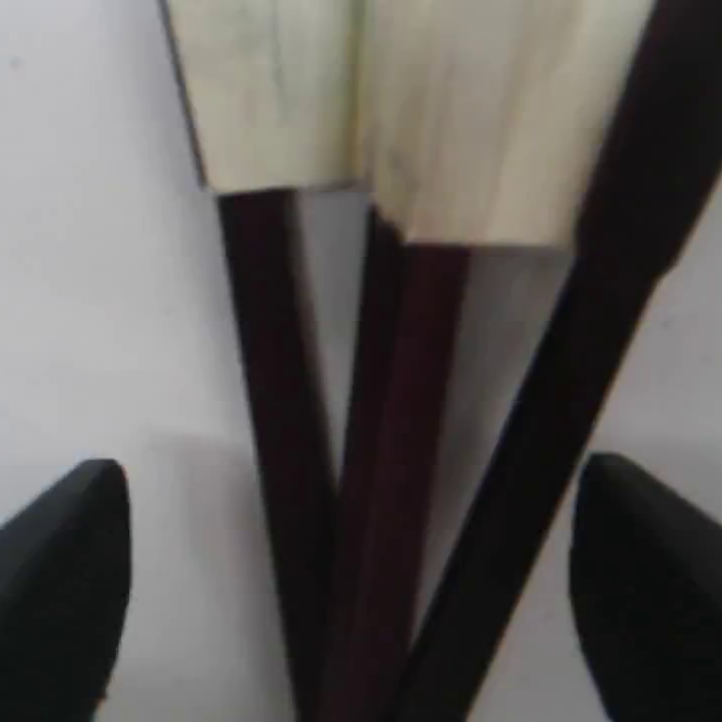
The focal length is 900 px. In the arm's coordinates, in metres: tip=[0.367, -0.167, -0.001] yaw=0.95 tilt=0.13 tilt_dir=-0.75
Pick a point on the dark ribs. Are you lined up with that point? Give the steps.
Dark ribs: pixel (397, 420)
Where the gripper would land: (348, 527)
Error right in the image ≈ 0.006 m
Error up in the image ≈ 0.019 m
Image right, in the arm's axes = (cos(yaw), sin(yaw)) = (cos(0.95), sin(0.95)) = (0.582, 0.813)
Image up, in the arm's axes = (-sin(yaw), cos(yaw)) = (-0.813, 0.582)
Move = error right × image right + error up × image up = 0.006 × (0.582, 0.813) + 0.019 × (-0.813, 0.582) = (-0.012, 0.016) m
Goal = tip + move = (0.367, -0.167) + (-0.012, 0.016) = (0.355, -0.151) m
Distance to move = √((-0.012)² + 0.016²) = 0.02000 m
Lined up (within 0.02 m)? 0.02000 ≥ 0.02, so no
